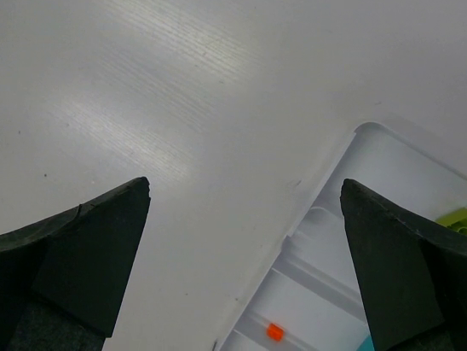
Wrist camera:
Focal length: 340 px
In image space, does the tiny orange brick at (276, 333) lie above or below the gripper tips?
Below
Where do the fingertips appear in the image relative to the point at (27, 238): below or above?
Above
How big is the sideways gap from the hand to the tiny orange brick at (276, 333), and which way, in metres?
Right: 0.028 m
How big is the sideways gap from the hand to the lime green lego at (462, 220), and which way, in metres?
Right: 0.204 m
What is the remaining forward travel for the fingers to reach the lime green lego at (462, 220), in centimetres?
Approx. 6.8 cm
